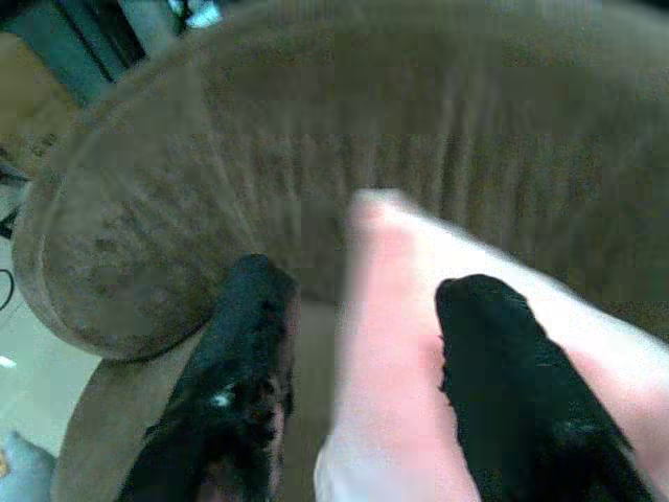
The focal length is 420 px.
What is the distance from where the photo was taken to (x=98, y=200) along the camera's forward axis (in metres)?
0.504

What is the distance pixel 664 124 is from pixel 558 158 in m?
0.070

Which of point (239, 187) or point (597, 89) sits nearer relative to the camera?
point (597, 89)

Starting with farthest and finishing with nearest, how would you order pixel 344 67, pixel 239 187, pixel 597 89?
pixel 239 187 → pixel 344 67 → pixel 597 89

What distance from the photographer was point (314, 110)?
453 millimetres

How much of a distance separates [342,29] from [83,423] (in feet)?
2.022

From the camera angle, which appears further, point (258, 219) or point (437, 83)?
point (258, 219)

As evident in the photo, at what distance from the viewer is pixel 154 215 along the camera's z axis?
0.526 metres

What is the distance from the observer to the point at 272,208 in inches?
20.64

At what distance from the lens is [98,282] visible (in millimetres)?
530

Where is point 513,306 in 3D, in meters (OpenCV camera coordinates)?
(0.033, 0.011, 0.078)

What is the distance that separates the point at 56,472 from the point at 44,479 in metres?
0.062

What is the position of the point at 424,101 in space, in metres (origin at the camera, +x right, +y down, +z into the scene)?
(0.087, -0.137, 0.404)

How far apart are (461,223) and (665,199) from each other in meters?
0.164

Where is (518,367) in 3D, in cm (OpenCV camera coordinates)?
(2.9, 1.9, 6.6)

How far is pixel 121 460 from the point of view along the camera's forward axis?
0.532 m

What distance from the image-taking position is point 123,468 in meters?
0.523

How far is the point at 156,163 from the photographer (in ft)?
1.663

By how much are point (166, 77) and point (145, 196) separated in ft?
0.465

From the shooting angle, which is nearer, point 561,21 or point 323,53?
point 561,21

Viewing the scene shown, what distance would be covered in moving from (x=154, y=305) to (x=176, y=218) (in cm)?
13.6

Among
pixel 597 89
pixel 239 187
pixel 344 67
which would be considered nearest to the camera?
pixel 597 89

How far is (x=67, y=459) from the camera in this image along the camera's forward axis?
0.568 m
